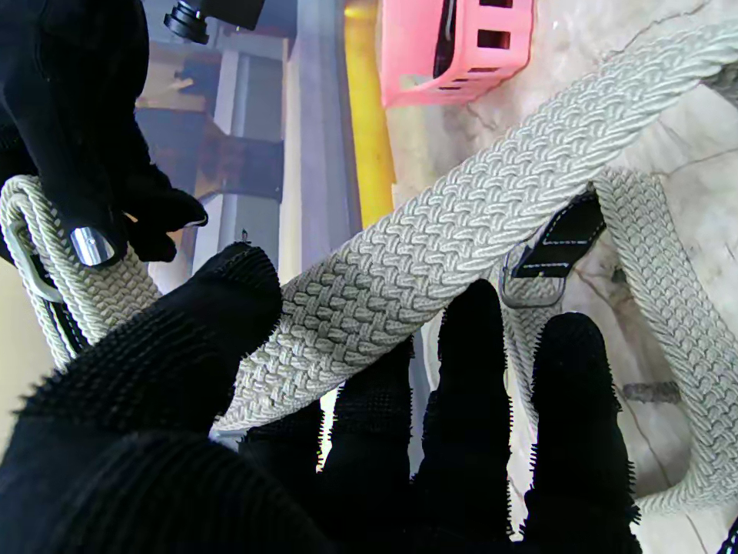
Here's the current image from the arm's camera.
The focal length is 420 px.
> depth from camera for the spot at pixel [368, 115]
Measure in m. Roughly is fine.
Around 0.72 m.
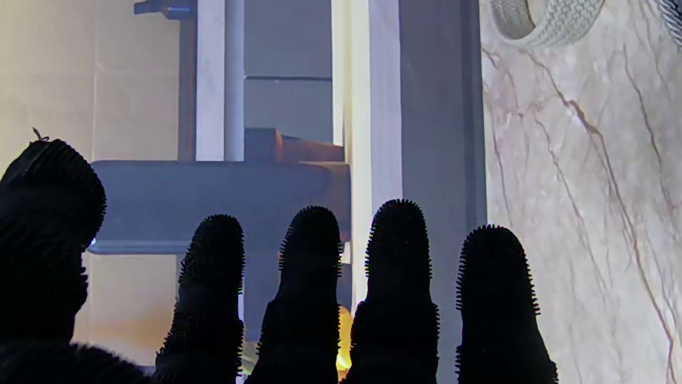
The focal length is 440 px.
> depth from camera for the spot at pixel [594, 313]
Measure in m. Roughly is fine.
Around 0.30 m.
